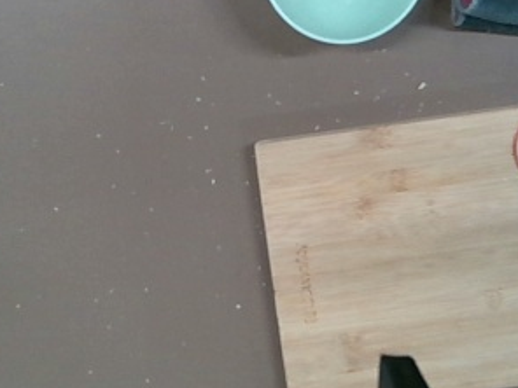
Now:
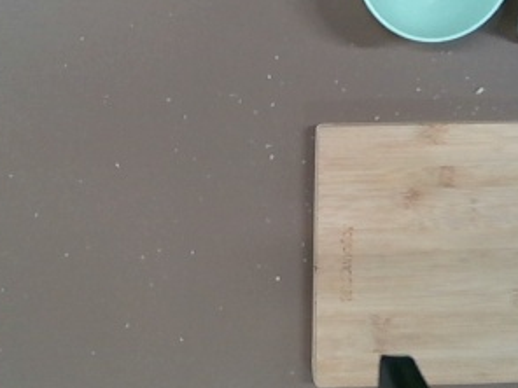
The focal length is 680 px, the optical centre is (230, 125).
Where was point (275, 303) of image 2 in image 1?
[239, 332]
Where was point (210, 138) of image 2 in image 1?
[147, 170]
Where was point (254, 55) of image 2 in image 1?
[180, 78]
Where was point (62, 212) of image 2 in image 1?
[7, 263]
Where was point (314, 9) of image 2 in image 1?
[234, 24]
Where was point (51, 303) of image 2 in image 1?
[9, 357]
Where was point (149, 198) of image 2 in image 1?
[93, 239]
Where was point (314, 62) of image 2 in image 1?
[242, 78]
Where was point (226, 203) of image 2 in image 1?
[173, 235]
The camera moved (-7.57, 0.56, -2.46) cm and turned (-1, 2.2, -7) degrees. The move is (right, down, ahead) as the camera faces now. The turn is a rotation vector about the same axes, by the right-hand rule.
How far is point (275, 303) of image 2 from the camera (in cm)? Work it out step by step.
Match in image 1: (239, 332)
Lens distortion: small
Without the rotation = (239, 332) rotated by (1, -2.2, 7) degrees = (188, 317)
Parallax in x = 188 - 275 = -87 px
Pixels from centre = 188 - 230 = -42 px
Depth = (focal length * move right - pixels from centre * move ahead) / parallax = (680 * (-7.57) - (-42) * (-2.46)) / (-87) = (-5147.6 - 103.32) / (-87) = -5250.92 / (-87) = 60.4 cm
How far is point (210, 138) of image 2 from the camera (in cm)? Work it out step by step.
Match in image 1: (147, 170)
Lens distortion: small
Without the rotation = (147, 170) rotated by (1, -2.2, 7) degrees = (116, 146)
Parallax in x = 116 - 210 = -94 px
Pixels from centre = 116 - 230 = -114 px
Depth = (focal length * move right - pixels from centre * move ahead) / parallax = (680 * (-7.57) - (-114) * (-2.46)) / (-94) = (-5147.6 - 280.44) / (-94) = -5428.04 / (-94) = 57.7 cm
